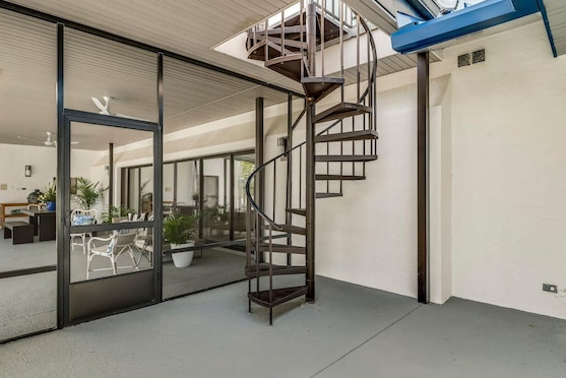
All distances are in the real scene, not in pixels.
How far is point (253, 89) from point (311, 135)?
6.02 feet

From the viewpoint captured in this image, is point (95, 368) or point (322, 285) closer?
point (95, 368)

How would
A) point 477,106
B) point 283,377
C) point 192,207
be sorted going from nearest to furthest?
1. point 283,377
2. point 477,106
3. point 192,207

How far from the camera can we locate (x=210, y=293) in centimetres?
416

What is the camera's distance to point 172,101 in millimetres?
5796

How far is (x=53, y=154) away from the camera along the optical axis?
1110 cm

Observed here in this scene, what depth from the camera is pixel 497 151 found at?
140 inches

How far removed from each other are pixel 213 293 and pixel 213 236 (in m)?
2.76

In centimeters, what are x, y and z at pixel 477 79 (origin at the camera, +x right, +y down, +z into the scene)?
(229, -129, 369)

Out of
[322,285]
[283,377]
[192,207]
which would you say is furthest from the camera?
[192,207]

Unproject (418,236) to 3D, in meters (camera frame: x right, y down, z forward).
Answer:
(1.63, 0.57, 3.74)

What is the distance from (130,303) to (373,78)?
12.1 feet

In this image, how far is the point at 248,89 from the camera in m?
5.12

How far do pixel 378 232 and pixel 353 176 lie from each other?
908mm

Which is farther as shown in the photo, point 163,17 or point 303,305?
point 303,305

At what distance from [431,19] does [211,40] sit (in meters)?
2.41

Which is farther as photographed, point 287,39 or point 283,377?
point 287,39

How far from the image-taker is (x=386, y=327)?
10.1 ft

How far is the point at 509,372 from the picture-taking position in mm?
2299

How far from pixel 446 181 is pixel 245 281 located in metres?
3.09

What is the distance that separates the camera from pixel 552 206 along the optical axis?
10.5ft

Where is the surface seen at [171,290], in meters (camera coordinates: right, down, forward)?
(-1.50, 1.36, 4.23)

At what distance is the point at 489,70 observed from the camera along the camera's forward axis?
3.59 meters
